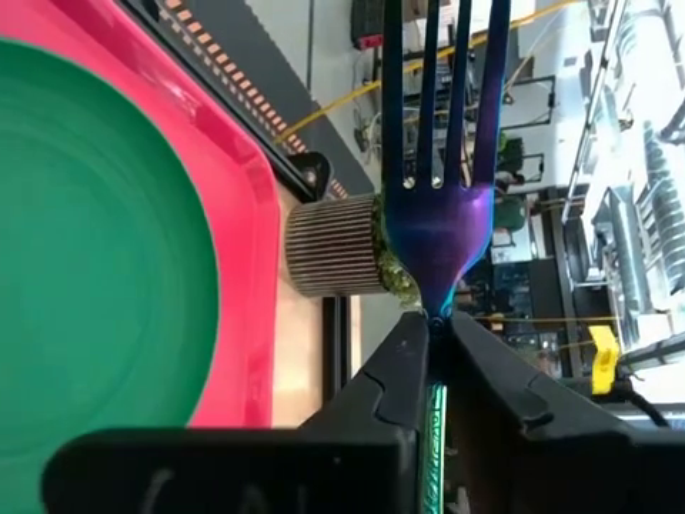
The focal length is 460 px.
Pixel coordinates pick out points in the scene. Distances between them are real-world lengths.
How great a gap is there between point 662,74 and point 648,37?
0.411 meters

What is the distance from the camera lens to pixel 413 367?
0.251ft

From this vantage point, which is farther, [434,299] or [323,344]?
[323,344]

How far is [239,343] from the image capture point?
47.6 cm

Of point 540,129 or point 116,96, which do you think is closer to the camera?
point 116,96

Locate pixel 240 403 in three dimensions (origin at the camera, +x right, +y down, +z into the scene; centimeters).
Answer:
(-9.9, 14.4, 46.6)

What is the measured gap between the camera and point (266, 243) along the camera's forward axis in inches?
20.69

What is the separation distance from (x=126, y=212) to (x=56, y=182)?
50 mm

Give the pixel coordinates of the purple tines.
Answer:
(458, 89)

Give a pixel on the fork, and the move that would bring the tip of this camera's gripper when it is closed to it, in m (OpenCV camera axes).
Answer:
(438,214), offset (0.000, -0.030, -0.004)

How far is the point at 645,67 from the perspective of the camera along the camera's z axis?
13.821ft

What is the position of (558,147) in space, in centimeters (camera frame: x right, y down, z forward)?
(240.9, -121.7, 492.1)

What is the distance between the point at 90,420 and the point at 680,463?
330 millimetres

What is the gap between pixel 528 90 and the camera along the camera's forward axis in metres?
4.941

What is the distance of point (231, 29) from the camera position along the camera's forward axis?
2179 millimetres

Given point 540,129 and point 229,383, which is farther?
point 540,129

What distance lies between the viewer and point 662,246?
3.808 meters

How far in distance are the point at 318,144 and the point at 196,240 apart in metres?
2.793

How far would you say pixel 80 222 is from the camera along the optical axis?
308mm
